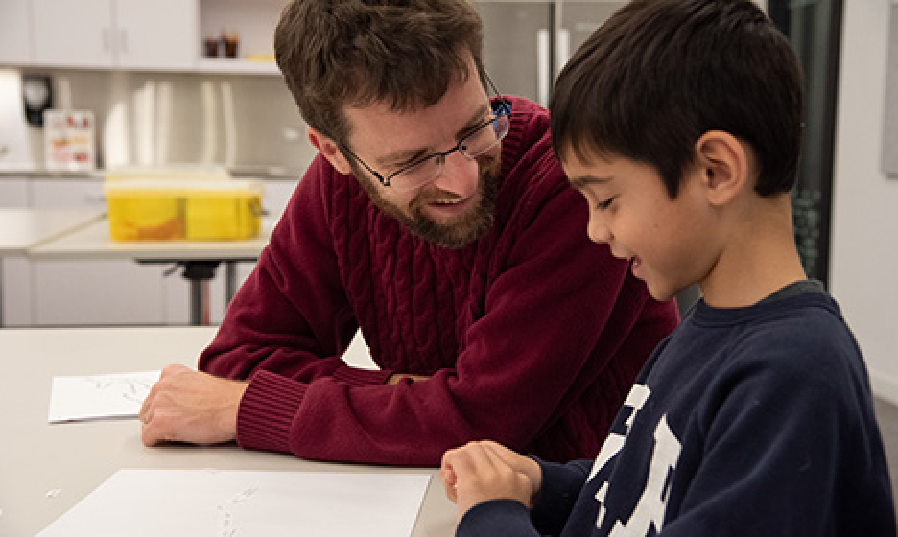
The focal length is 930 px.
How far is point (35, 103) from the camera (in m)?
5.186
